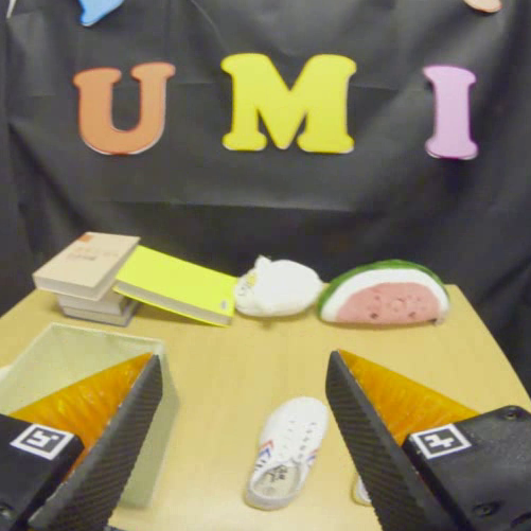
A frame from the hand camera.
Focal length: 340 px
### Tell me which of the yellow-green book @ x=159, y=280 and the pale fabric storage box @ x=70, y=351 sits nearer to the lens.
Should be the pale fabric storage box.

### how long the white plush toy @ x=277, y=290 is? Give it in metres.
I'd say 0.188 m.

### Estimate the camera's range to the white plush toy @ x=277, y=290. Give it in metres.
Around 0.677 m.

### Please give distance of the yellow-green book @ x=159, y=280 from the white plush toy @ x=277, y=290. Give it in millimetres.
roughly 247 mm

